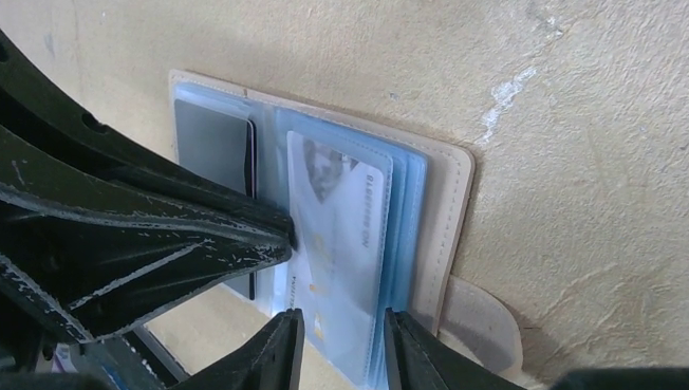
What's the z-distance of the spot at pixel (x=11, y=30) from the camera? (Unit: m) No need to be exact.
~0.38 meters
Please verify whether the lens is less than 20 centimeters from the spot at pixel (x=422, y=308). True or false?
true
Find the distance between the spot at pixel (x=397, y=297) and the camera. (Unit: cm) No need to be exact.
~16 centimeters
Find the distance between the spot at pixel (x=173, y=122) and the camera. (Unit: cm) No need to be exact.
~24 centimeters
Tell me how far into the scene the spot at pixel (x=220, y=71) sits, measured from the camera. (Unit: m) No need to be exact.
~0.20 meters
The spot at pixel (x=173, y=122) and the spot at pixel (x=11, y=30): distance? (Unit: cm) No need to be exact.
~25 centimeters
